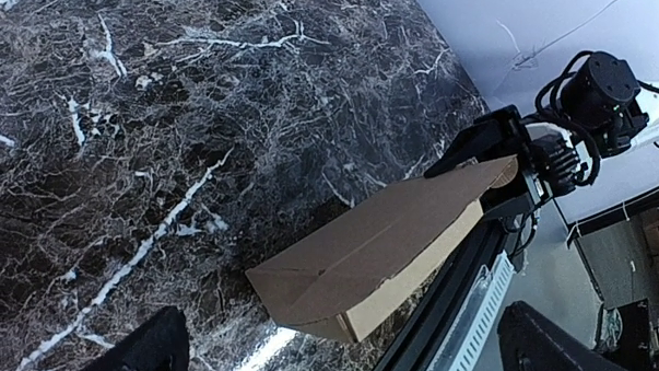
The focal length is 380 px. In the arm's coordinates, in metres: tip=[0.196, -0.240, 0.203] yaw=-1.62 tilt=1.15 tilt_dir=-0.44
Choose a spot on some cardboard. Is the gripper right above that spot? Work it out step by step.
Cardboard: at (336, 283)
Going straight down, the gripper lands at: (170, 332)
Error right in the picture ≈ 0.059 m
Error up in the picture ≈ 0.033 m
Picture right, in the arm's axes = (cos(yaw), sin(yaw)) = (cos(-1.62), sin(-1.62)) = (-0.049, -0.999)
Picture up, in the arm's axes = (-sin(yaw), cos(yaw)) = (0.999, -0.049)
Move = error right × picture right + error up × picture up = 0.059 × (-0.049, -0.999) + 0.033 × (0.999, -0.049) = (0.030, -0.061) m
New position = tip + move = (0.196, -0.240) + (0.030, -0.061) = (0.226, -0.301) m
Distance to move = √(0.030² + (-0.061)²) = 0.068 m
Lined up (within 0.02 m)? 0.068 ≥ 0.02, so no
